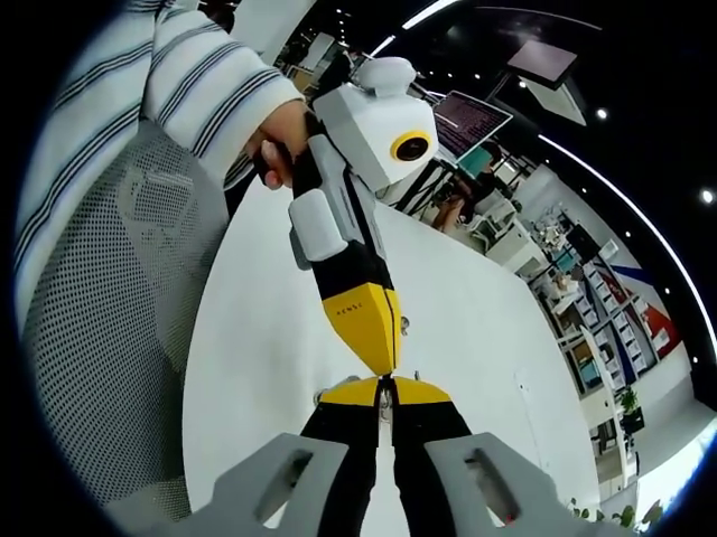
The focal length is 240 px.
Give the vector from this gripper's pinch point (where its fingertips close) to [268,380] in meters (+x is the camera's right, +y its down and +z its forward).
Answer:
(-0.104, 0.040, 0.066)

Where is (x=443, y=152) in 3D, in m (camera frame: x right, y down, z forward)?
(0.204, -0.358, 0.616)

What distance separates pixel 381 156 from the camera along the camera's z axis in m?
0.136

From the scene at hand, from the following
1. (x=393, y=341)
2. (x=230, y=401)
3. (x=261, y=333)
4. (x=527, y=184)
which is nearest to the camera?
(x=393, y=341)

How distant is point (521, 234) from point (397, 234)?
3200 millimetres

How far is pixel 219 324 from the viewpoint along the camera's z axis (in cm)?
19.5

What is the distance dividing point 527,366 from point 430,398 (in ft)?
1.917

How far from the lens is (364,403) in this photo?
0.083 meters

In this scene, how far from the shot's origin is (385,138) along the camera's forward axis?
4.84 inches

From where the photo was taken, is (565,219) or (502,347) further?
(565,219)

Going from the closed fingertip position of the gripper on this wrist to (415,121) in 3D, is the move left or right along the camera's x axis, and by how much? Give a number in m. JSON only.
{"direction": "right", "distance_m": 0.021}

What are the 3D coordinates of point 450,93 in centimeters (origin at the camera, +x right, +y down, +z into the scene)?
(29.1, -68.3, 67.0)

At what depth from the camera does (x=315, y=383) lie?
217 mm

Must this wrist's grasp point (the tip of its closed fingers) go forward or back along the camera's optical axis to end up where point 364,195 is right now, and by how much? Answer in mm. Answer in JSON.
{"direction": "forward", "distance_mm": 38}

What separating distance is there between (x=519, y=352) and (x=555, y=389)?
253 mm

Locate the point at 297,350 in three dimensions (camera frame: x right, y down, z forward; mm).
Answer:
(-80, 81, 230)

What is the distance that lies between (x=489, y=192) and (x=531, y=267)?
6.783ft

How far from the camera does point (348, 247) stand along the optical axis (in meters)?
0.106

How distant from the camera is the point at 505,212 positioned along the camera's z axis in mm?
2962

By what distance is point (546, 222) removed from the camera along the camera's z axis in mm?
4368

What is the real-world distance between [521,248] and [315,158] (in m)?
3.491

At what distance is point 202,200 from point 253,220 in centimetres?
9.6

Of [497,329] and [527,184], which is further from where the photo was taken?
[527,184]

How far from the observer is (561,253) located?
3.047m

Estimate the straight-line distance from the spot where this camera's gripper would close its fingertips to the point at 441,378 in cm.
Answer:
23.1

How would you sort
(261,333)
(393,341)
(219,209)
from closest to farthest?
(393,341) → (261,333) → (219,209)

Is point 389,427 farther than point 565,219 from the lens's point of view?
No
